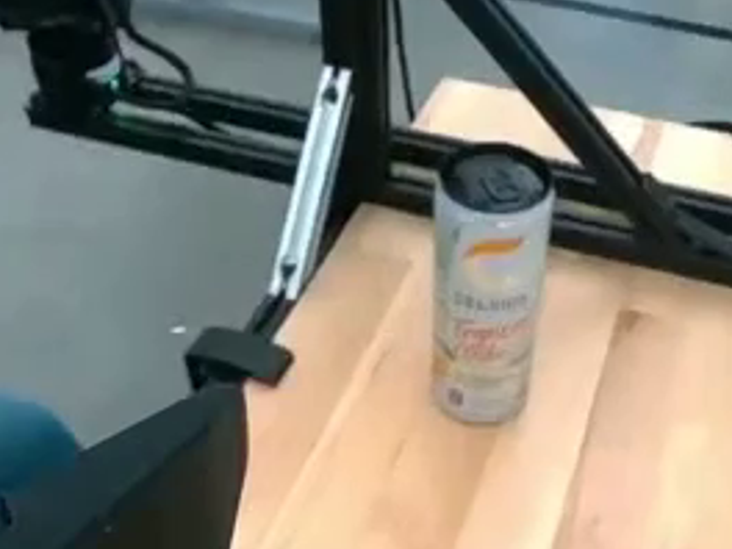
**Question:** In the real world, how wide is the single upright can located at x=489, y=284?
**Answer:** About 0.052 meters

**Question:** Give me the depth of the single upright can located at x=489, y=284.
**Answer:** About 0.433 meters

